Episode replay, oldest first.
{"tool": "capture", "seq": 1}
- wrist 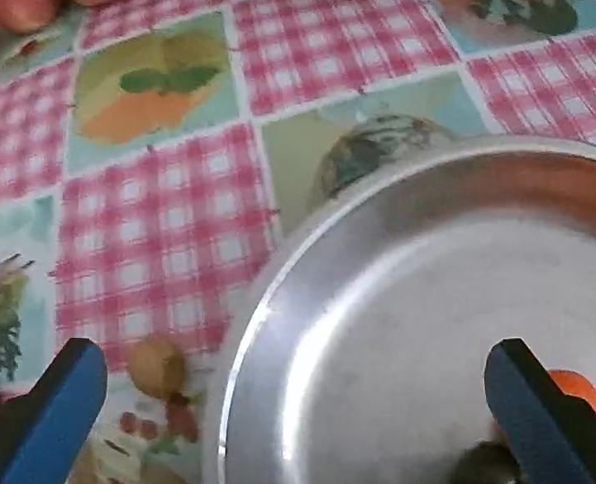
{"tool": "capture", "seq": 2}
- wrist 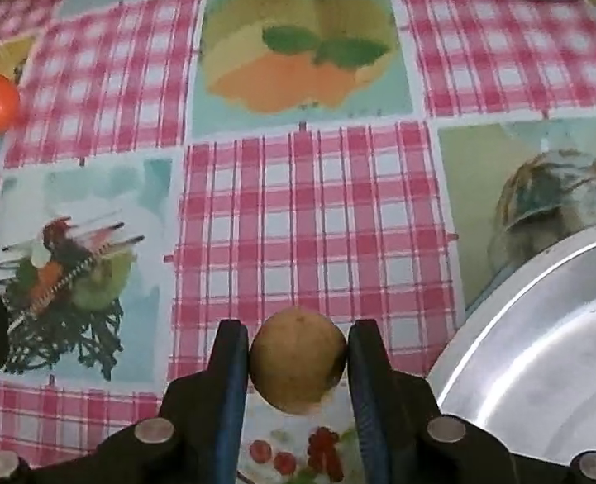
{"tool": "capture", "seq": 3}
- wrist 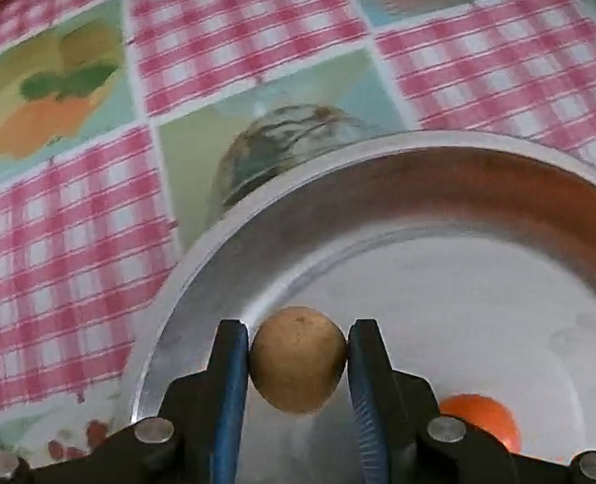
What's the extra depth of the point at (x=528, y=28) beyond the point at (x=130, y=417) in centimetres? about 6.3 centimeters
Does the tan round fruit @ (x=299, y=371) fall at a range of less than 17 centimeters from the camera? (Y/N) Y
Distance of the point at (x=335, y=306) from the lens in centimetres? about 20.2 centimeters
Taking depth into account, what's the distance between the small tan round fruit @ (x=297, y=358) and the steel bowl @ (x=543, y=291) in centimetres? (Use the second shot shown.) about 10.8 centimeters
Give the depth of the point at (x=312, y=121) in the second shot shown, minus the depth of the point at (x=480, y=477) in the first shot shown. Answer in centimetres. 9.4 centimeters
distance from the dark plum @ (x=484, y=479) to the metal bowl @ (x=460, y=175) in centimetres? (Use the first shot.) about 12.1 centimeters
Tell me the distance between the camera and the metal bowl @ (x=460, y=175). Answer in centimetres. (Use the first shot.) about 20.4 centimeters
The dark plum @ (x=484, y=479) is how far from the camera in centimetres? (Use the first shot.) about 15.2 centimeters
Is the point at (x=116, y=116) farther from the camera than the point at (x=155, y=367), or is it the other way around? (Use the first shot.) the point at (x=116, y=116)
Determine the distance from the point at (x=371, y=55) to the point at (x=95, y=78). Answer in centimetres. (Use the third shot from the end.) about 19.0 centimeters
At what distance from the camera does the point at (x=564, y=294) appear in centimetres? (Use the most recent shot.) about 18.5 centimeters
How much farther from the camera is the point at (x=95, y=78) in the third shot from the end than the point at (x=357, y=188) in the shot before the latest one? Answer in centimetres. 9.0 centimeters
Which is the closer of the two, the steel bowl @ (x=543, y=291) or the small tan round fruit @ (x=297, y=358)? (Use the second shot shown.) the small tan round fruit
